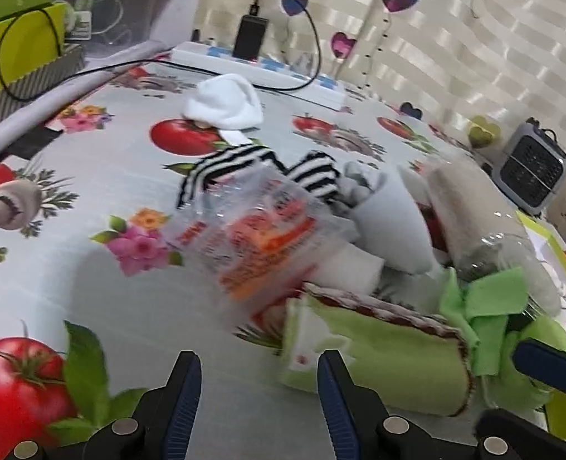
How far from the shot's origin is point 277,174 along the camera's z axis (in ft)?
0.653

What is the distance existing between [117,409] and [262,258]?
100 millimetres

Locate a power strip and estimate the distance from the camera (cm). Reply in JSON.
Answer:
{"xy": [258, 67], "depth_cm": 44.0}

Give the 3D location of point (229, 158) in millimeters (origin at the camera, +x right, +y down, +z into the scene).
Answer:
(-34, -47, 217)

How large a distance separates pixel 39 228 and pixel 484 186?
1.154ft

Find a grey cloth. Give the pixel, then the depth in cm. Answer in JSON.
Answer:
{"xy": [391, 217], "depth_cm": 23.0}

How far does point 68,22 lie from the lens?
37.0 cm

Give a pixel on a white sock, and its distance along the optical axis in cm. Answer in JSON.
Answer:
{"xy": [224, 103], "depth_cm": 29.3}

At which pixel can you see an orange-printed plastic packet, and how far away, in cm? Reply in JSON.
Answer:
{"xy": [258, 239], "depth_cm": 17.6}

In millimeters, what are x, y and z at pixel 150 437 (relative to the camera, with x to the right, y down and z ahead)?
(-31, 49, 67)

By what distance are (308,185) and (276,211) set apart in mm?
35

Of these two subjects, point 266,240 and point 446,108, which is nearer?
point 266,240

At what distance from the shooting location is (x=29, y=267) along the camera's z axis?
0.504 feet

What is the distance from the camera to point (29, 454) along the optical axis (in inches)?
1.98

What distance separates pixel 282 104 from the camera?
41.8 cm

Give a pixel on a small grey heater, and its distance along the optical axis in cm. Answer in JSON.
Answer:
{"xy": [531, 167], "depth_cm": 45.5}

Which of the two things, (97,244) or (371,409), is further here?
(97,244)

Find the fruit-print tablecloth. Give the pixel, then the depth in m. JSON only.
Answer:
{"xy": [35, 284], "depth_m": 0.148}

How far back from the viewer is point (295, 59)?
548 millimetres

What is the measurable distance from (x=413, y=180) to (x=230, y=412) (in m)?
0.327

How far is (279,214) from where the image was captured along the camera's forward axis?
0.182m

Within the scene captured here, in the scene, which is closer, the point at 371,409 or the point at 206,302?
the point at 371,409

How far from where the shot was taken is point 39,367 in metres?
0.119
